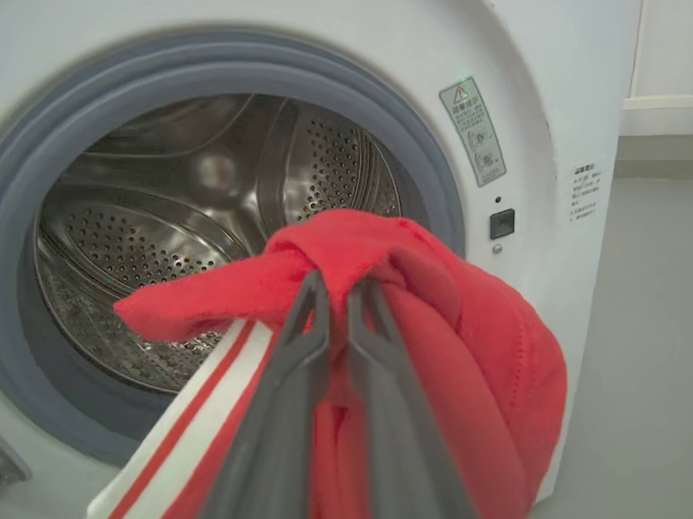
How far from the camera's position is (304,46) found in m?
0.233

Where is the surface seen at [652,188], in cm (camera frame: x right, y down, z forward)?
(103.5, -24.0, 134.6)

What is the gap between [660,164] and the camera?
4.655ft

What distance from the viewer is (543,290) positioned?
14.21 inches

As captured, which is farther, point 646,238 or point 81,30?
point 646,238

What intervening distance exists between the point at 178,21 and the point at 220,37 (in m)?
0.021

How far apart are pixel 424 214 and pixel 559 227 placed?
11.6 cm

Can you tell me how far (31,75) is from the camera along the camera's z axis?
0.645ft

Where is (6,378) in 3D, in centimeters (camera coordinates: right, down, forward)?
(-21.9, 7.7, 25.6)

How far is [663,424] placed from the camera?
2.149 feet

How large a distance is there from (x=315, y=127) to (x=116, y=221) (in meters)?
0.335

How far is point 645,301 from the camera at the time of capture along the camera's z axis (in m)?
0.905

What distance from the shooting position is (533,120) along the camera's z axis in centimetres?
28.8

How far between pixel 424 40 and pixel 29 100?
0.222m

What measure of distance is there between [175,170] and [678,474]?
2.880ft

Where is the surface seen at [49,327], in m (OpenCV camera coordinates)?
(-0.225, 0.052, 0.305)

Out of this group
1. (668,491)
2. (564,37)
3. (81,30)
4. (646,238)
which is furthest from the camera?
(646,238)

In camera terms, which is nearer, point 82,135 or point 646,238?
point 82,135

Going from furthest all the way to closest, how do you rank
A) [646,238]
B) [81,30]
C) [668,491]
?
[646,238] → [668,491] → [81,30]

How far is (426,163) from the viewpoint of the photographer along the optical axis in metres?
0.285

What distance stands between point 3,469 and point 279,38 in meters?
0.348

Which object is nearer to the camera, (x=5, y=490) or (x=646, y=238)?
(x=5, y=490)

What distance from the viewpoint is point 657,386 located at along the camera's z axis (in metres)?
0.718
